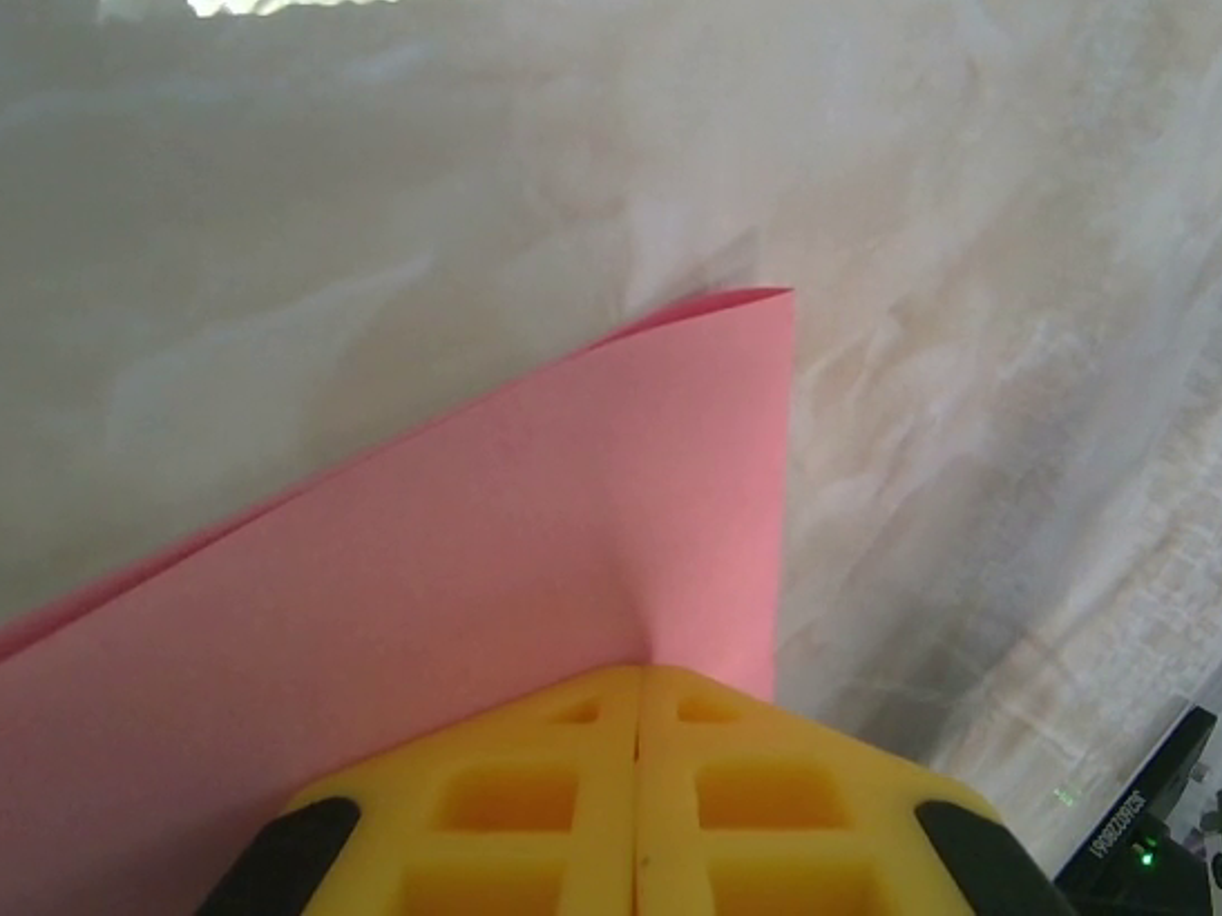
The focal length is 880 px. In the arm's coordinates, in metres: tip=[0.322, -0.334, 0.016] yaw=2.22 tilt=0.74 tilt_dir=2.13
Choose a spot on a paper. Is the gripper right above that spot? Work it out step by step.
Paper: at (577, 523)
Where the gripper would land: (636, 708)
Error right in the image ≈ -0.008 m
Error up in the image ≈ 0.030 m
Image right, in the arm's axes = (cos(yaw), sin(yaw)) = (cos(2.22), sin(2.22)) = (-0.605, 0.797)
Image up, in the arm's axes = (-sin(yaw), cos(yaw)) = (-0.797, -0.605)
Move = error right × image right + error up × image up = -0.008 × (-0.605, 0.797) + 0.030 × (-0.797, -0.605) = (-0.019, -0.025) m
Goal = tip + move = (0.322, -0.334) + (-0.019, -0.025) = (0.303, -0.359) m
Length of the move = √((-0.019)² + (-0.025)²) = 0.031 m
Lined up (within 0.02 m)? 0.031 ≥ 0.02, so no
